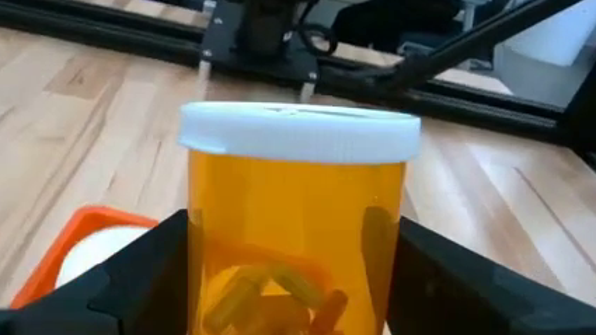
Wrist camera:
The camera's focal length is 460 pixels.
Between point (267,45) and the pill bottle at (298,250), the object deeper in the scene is point (267,45).
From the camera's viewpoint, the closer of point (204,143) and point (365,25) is point (204,143).
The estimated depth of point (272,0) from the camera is 17.1 inches.
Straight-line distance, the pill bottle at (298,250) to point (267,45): 16.1 inches.
